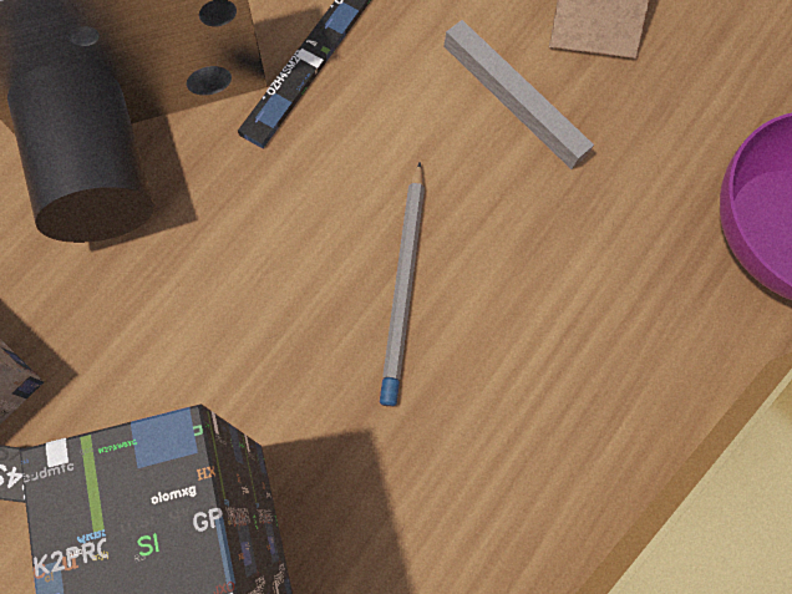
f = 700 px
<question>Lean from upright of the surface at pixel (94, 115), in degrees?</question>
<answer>55</answer>
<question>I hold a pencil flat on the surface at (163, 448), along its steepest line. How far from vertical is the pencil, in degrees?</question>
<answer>90</answer>
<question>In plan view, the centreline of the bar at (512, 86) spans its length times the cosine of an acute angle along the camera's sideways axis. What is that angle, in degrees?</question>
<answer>48</answer>
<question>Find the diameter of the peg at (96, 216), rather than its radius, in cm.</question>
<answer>4.5</answer>
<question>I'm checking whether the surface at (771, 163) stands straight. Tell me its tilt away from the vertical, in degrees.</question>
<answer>45</answer>
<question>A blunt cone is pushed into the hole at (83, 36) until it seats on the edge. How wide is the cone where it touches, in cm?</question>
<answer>1.1</answer>
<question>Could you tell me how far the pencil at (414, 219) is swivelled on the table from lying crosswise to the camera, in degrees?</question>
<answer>83</answer>
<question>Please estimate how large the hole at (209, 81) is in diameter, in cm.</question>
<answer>2.1</answer>
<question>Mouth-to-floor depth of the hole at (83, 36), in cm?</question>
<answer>0.3</answer>
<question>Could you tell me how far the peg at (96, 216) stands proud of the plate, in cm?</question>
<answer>5.7</answer>
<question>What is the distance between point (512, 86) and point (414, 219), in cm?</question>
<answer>8.2</answer>
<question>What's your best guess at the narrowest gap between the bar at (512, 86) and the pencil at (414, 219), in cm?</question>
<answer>5.3</answer>
